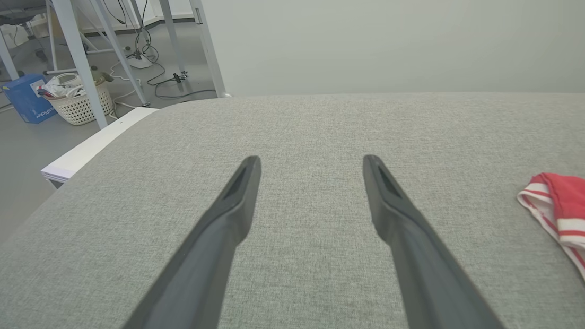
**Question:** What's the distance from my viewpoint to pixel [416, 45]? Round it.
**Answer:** It's 52 centimetres away.

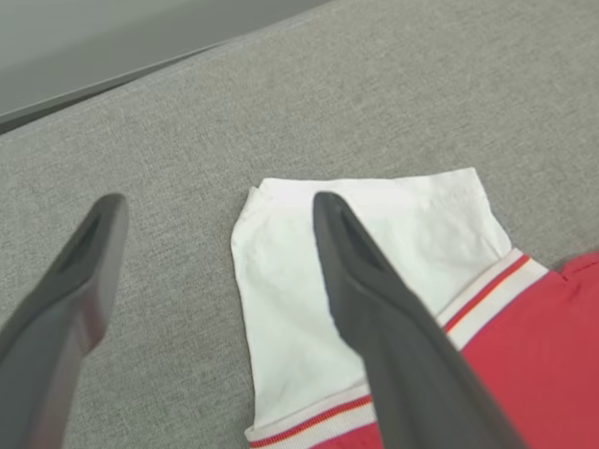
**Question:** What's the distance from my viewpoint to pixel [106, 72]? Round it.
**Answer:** It's 51 centimetres away.

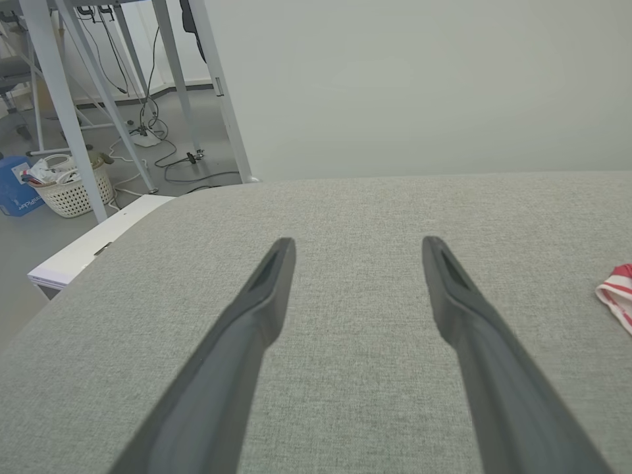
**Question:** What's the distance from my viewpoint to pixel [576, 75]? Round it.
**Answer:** It's 47 centimetres away.

